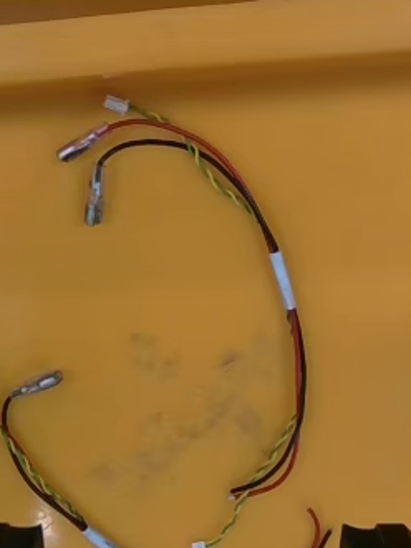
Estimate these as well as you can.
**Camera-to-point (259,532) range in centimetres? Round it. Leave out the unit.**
29

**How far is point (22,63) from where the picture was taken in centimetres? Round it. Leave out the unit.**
17

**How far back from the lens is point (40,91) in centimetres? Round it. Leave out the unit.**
23

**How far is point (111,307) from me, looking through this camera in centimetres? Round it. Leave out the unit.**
26

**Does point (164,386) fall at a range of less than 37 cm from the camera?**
Yep

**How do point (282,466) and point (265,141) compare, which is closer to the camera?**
point (265,141)

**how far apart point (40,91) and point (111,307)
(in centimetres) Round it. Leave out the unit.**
9

